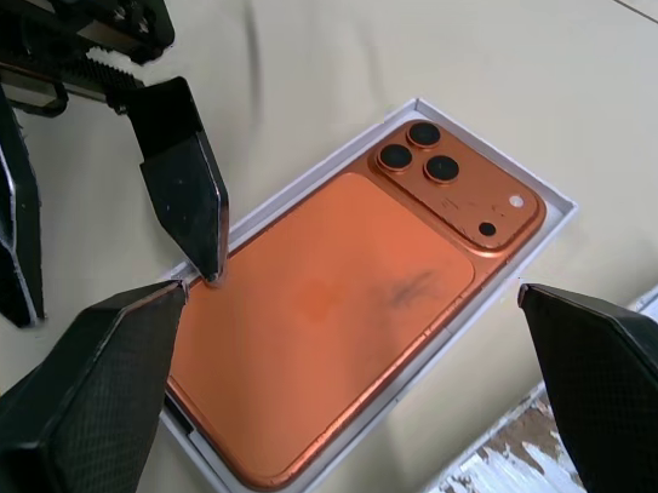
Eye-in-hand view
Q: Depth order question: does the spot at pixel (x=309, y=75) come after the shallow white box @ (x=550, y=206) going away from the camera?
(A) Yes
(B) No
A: A
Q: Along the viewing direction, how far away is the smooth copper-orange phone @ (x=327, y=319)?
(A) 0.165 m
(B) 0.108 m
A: A
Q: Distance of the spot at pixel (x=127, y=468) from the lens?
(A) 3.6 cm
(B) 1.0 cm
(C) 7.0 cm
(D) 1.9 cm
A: C
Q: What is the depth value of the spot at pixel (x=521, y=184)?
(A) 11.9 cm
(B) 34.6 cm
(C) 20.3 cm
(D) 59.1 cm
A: C
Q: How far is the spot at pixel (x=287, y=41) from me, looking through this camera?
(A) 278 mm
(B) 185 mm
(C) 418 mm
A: A
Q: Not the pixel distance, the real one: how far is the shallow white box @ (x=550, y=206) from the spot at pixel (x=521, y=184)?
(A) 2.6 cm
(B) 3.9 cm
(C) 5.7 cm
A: A
